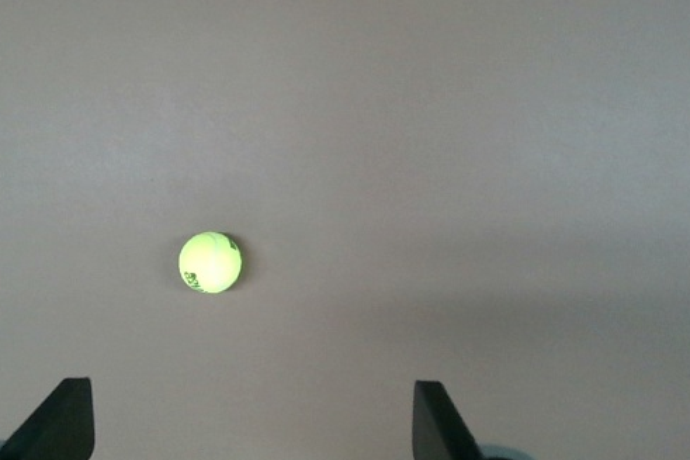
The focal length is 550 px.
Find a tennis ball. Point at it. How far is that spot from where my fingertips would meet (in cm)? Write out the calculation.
Where the fingertips would meet: at (252, 411), depth ≈ 16.4 cm
Tennis ball: at (208, 256), depth ≈ 58.6 cm
Ahead = object depth − fingertip depth = 58.6 − 16.4 = 42.2 cm
Right of the fingertips ≈ -7.4 cm
Down from the fingertips ≈ -0.8 cm
Distance = √(ahead² + right² + down²) = √(42.2² + (-7.4)² + (-0.8)²) = 42.9 cm
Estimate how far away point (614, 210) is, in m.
0.62
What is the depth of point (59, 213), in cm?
65.1
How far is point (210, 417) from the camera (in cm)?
65.3
